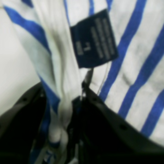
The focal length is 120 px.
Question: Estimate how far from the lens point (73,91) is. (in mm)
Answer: 93 millimetres

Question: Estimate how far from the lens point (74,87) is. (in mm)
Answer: 94 millimetres

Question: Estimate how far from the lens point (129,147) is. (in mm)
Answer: 54 millimetres

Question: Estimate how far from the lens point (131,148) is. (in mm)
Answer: 53 millimetres

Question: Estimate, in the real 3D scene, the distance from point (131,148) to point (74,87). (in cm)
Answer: 5 centimetres

